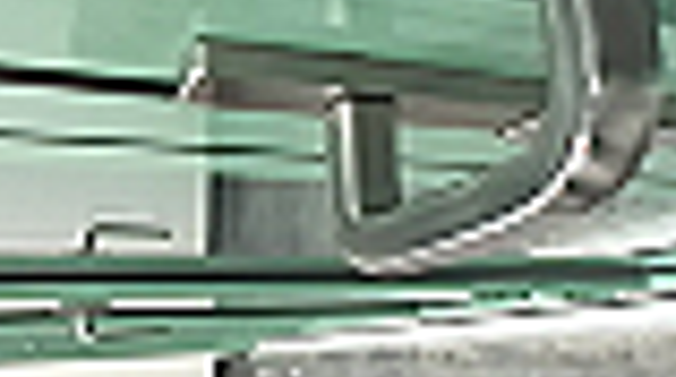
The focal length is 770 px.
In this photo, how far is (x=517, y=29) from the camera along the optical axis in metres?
0.216

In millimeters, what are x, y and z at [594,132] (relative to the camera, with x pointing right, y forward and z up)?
(48, 138, 10)

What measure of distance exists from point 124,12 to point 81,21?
0.044 ft

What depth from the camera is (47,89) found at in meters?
0.265

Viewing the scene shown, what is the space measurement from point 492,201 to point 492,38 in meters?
0.064

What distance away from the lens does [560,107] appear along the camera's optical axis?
145 mm

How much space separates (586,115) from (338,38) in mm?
103

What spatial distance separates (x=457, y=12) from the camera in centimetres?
20.7

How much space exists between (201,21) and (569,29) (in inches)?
4.40

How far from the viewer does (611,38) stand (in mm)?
132

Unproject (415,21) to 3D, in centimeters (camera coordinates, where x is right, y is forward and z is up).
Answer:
(2.2, 21.3, 4.6)

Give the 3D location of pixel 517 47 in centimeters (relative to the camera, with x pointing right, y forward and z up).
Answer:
(5.5, 23.0, 4.3)

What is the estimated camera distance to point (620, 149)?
136mm

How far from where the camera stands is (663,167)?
1.244 ft

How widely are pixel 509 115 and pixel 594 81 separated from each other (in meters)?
0.132

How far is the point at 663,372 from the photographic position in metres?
1.506

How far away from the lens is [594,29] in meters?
0.134

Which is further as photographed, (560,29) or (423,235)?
(423,235)

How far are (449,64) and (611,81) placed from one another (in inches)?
4.63
